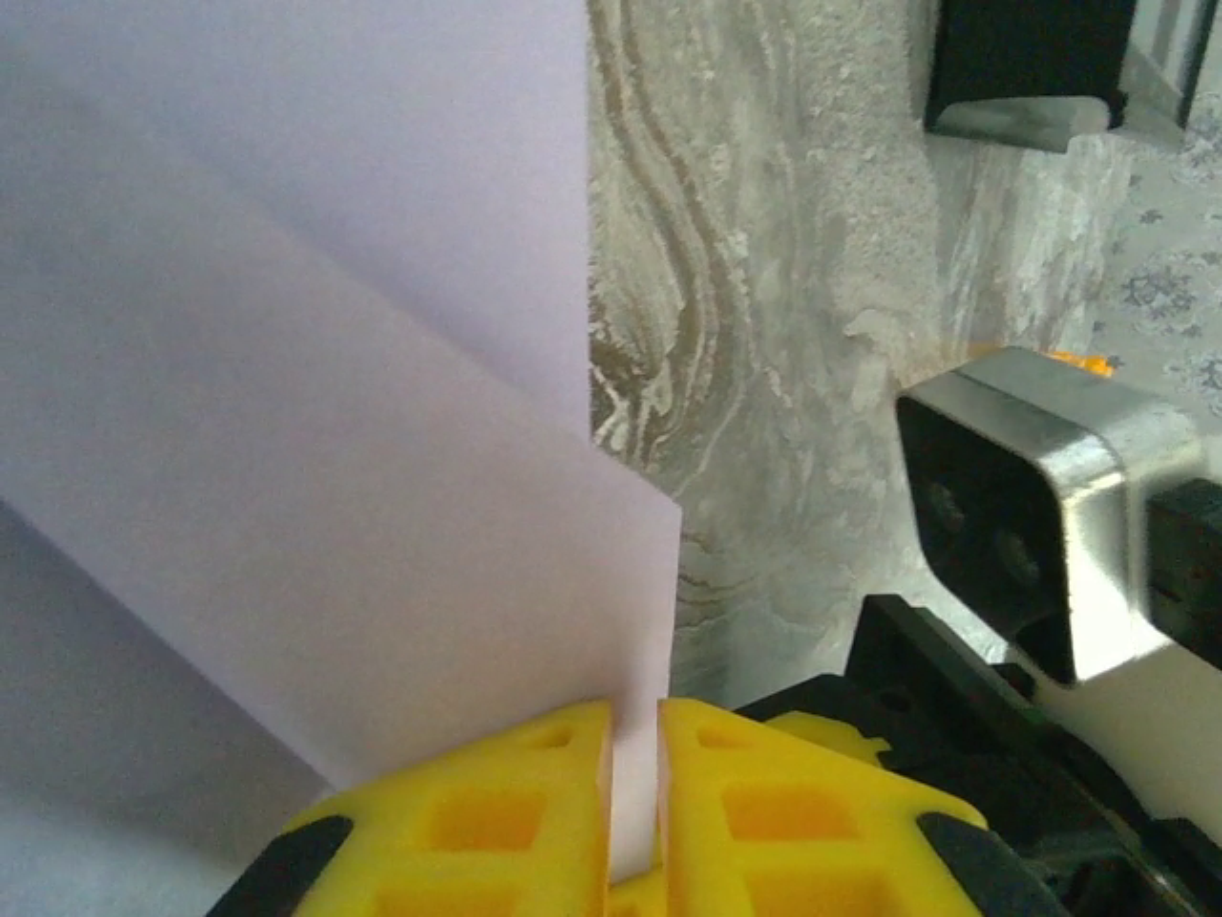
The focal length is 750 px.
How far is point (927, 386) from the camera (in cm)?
13.1
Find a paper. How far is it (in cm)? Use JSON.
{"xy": [401, 564], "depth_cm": 8.1}
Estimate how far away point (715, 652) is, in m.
0.161
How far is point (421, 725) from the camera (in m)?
0.085
